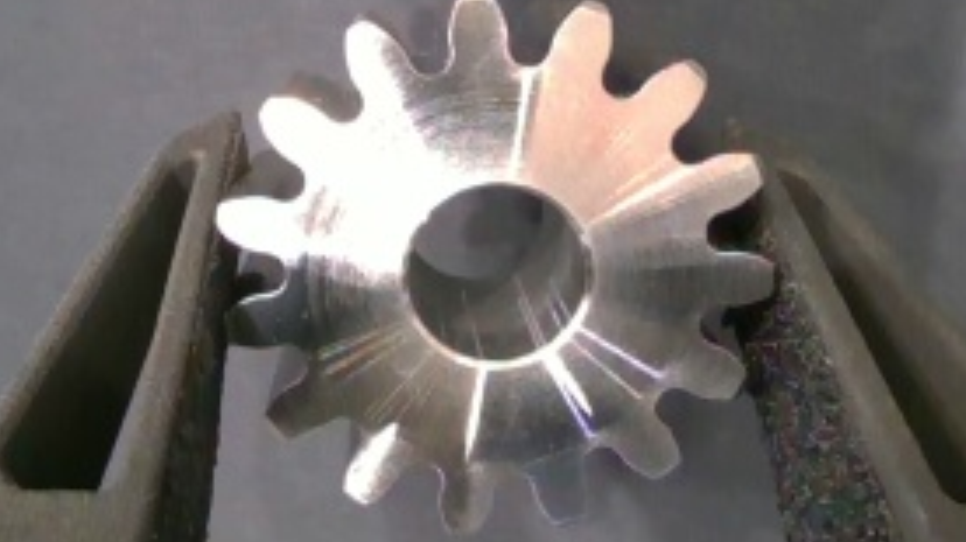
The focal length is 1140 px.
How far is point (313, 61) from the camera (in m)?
0.160
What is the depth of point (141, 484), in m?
0.076
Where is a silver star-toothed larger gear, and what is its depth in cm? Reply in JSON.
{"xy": [488, 368], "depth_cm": 10.3}
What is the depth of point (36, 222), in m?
0.176
